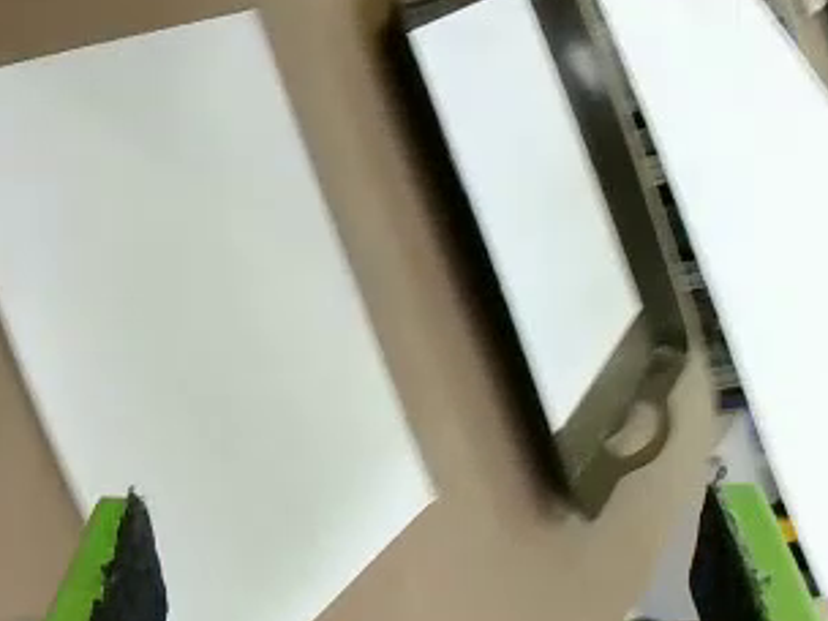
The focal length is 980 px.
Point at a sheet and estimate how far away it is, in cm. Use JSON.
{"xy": [505, 115], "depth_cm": 71.0}
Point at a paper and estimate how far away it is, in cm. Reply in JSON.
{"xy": [142, 205], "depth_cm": 43.1}
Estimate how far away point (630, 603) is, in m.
0.733
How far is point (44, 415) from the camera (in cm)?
36.6
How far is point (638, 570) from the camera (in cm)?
75.7
